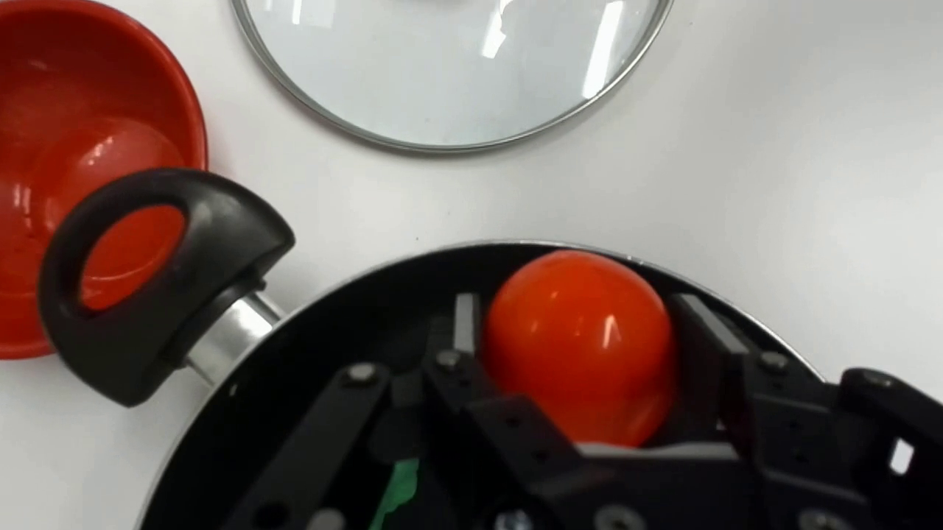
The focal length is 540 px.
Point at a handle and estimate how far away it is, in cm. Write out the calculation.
Position in the image: (180, 283)
Edge pixels: (61, 357), (229, 180)
Apparent span = √((229 − 61)² + (357 − 180)²) = 244 px
Actual span ≈ 8.2 cm
Depth = focal length × actual span / apparent span = 540 × 8.2 / 244 = 18.1 cm
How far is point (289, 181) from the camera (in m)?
0.29
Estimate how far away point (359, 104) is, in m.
0.29
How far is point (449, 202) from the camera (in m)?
0.28
